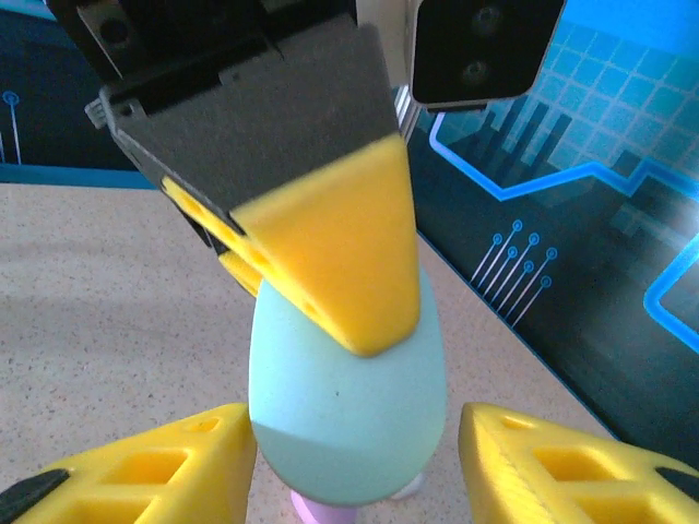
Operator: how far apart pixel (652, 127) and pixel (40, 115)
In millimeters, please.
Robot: I get 817mm.
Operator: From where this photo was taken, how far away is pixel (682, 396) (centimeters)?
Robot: Looks like 50.0cm.
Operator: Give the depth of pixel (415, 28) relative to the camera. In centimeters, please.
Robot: It's about 12.2cm away.
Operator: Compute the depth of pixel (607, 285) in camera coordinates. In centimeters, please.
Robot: I'd estimate 56.6cm.
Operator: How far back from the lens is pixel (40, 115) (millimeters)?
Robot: Looks like 605mm.
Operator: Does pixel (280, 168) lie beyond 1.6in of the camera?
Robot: yep
